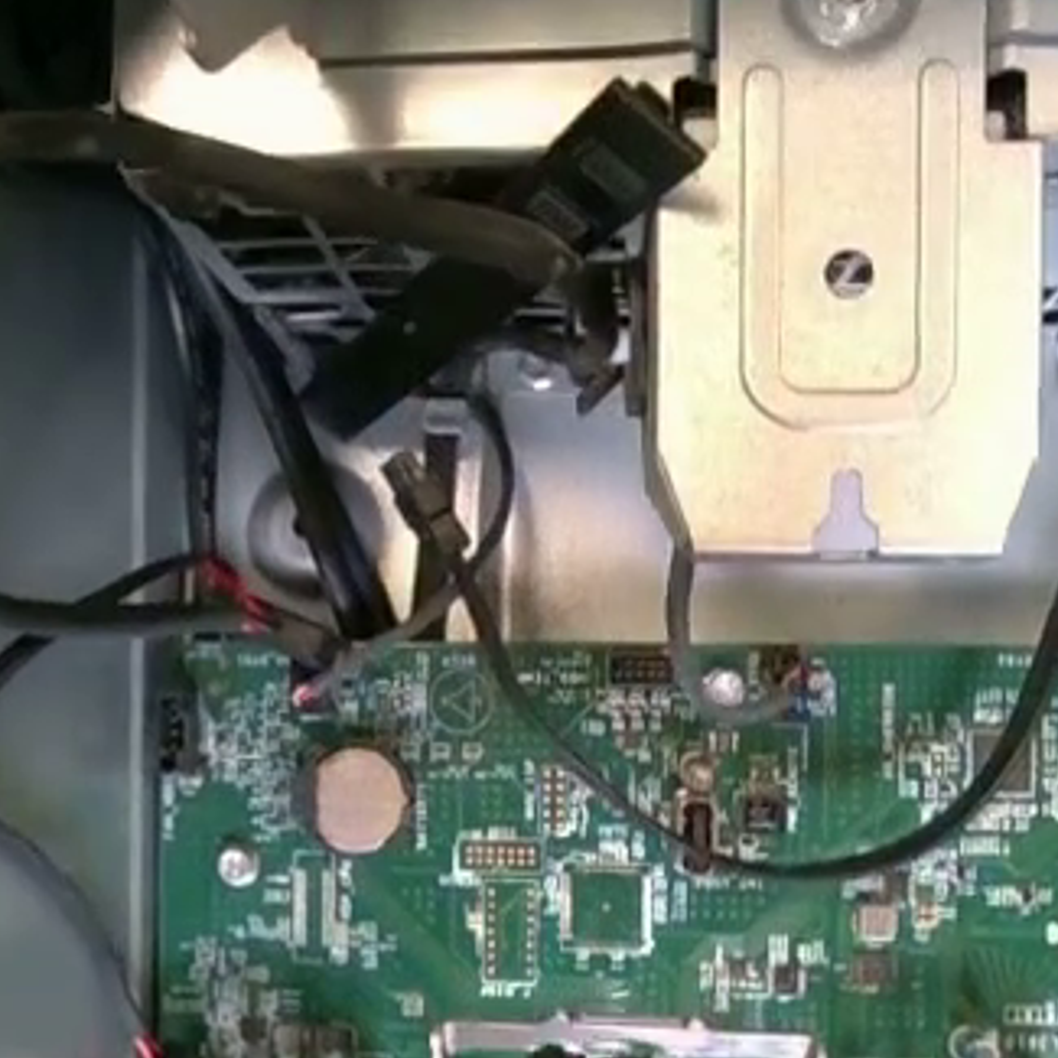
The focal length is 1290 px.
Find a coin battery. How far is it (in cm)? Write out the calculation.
Position in the image: (359, 795)
Edges: (361, 747), (361, 854)
Size in pixels = 854 - 747 = 107 px
True size ~ 2.1 cm
Distance from the camera = focal length * true size / size in pixels = 1290 * 2.1 / 107 = 25.3 cm
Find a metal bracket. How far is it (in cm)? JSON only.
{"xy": [844, 281], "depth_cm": 16.4}
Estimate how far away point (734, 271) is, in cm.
16.3
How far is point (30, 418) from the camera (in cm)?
20.1
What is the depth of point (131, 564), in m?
0.244
